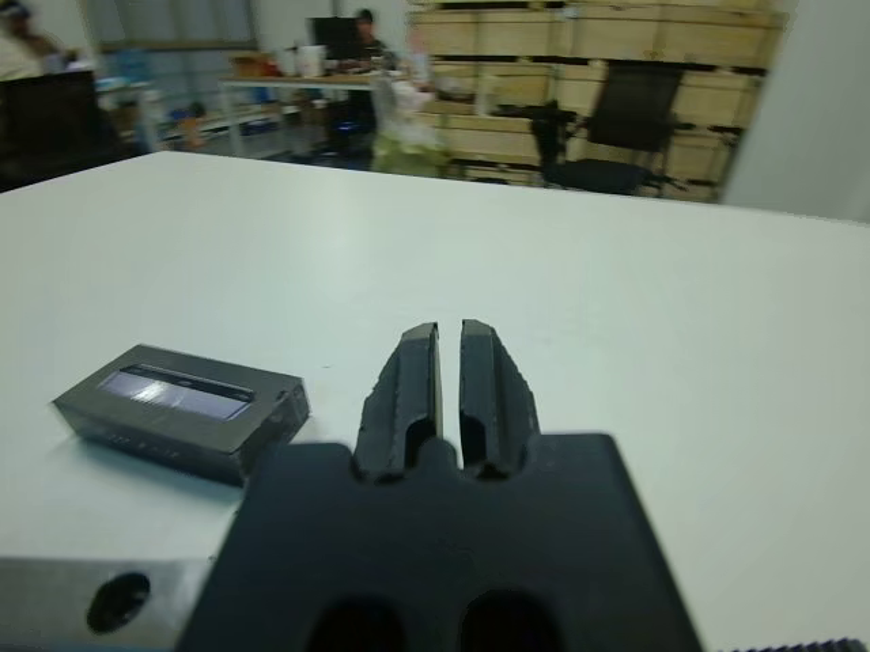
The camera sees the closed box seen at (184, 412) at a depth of 19.1 cm.
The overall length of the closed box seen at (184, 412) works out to 11.6 cm.
